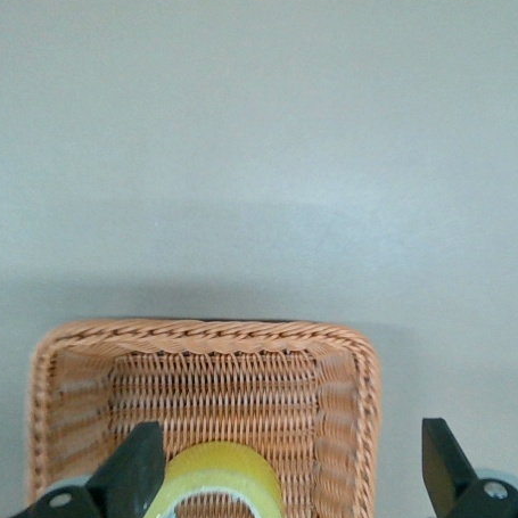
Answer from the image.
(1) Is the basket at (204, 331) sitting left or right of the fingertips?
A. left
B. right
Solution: A
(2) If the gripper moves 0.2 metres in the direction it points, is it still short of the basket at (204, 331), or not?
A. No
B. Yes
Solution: A
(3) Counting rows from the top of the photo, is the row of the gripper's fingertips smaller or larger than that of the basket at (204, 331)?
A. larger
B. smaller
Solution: A
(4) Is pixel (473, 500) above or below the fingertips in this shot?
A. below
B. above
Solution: A
